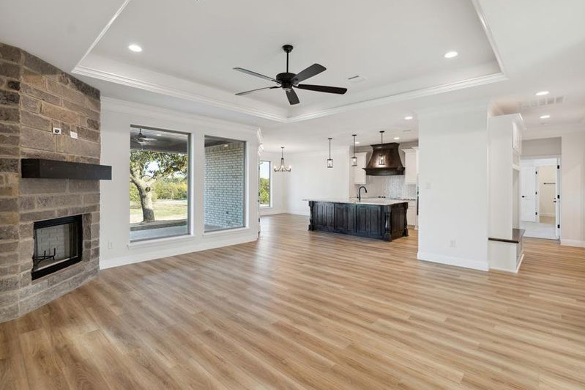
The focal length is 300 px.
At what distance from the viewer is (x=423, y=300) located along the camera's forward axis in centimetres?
348

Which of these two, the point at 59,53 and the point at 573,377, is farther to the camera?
the point at 59,53

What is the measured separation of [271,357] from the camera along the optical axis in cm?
233

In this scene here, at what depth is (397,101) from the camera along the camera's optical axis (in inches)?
186

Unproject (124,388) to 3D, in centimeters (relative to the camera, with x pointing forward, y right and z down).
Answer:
(196, -109, 125)

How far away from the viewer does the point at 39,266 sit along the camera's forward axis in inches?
133

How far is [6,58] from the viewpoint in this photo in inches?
112

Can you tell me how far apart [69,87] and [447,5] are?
422 centimetres

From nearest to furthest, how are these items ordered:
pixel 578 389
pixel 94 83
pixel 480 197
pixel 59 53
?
pixel 578 389 → pixel 59 53 → pixel 94 83 → pixel 480 197

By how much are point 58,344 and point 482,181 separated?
5515 millimetres

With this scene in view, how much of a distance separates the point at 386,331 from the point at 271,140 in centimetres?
716

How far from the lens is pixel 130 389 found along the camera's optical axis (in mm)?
1954

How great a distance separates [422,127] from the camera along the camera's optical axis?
519 centimetres

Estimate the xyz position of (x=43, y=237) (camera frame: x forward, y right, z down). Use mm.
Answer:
(3529, -2956, 497)

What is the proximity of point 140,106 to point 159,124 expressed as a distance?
1.43 feet

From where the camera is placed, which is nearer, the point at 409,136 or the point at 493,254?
the point at 493,254

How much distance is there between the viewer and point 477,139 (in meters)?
4.65

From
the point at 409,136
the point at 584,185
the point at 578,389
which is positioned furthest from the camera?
the point at 409,136

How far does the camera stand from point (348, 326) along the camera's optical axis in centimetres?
283

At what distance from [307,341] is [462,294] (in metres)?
2.23

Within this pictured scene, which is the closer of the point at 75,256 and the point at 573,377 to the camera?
the point at 573,377

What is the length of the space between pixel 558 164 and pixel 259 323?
28.4ft

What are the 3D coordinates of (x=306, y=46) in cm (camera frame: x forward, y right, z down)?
(337, 16, -170)
